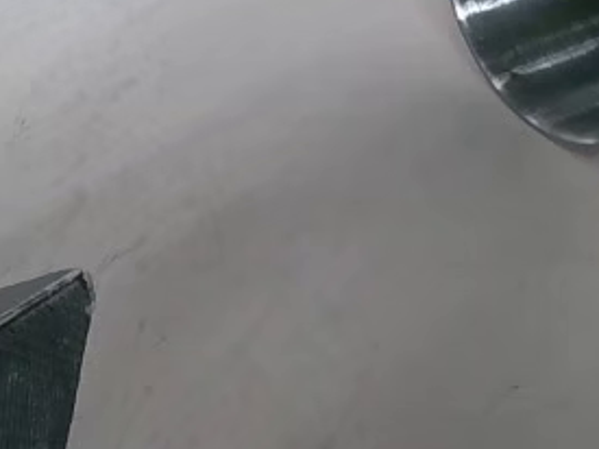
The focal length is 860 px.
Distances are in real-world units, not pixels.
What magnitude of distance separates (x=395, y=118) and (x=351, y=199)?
0.02 m

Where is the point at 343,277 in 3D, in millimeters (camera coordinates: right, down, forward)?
(6, 8, 128)

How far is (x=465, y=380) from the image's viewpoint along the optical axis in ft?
0.37

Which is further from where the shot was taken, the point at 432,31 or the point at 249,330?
the point at 432,31

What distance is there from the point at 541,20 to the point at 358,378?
7.9 cm

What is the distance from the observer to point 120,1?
0.605ft

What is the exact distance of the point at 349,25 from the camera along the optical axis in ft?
0.54

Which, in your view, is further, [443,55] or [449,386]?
[443,55]

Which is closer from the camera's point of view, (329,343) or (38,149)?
(329,343)

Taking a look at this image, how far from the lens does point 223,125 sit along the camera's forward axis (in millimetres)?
154

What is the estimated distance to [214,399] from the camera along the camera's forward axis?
4.58 inches

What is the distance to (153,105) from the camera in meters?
0.16

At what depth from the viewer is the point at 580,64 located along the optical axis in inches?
5.98

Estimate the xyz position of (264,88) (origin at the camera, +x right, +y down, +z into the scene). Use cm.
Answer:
(-0.6, -2.5, 15.9)

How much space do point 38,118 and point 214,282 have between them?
5.6cm

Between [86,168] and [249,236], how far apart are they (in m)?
0.04

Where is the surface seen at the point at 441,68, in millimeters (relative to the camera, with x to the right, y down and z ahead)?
(25, -28, 154)

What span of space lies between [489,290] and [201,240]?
4.5 centimetres

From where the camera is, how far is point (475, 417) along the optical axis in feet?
0.36

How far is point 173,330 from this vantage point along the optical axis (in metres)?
0.12
